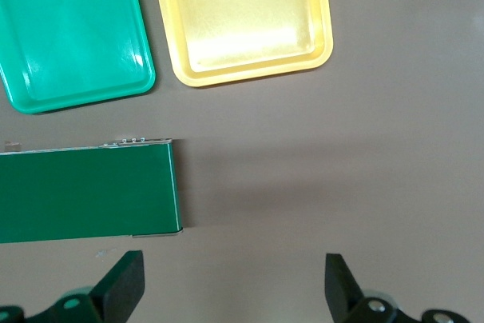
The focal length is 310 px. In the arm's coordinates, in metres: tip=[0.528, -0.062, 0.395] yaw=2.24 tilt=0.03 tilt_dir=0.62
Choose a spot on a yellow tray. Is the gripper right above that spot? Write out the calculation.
Yellow tray: at (245, 17)
Going straight down, the gripper lands at: (249, 149)
Error right in the picture ≈ -0.003 m
Error up in the picture ≈ 0.223 m
Picture right, in the arm's axes = (cos(yaw), sin(yaw)) = (cos(2.24), sin(2.24)) = (-0.620, 0.784)
Picture up, in the arm's axes = (-sin(yaw), cos(yaw)) = (-0.784, -0.620)
Move = error right · picture right + error up · picture up = -0.003 · (-0.620, 0.784) + 0.223 · (-0.784, -0.620) = (-0.173, -0.141) m
New position = tip + move = (0.528, -0.062) + (-0.173, -0.141) = (0.355, -0.203) m
Distance to move = √((-0.173)² + (-0.141)²) = 0.223 m
Lined up (within 0.02 m)? 0.223 ≥ 0.02, so no
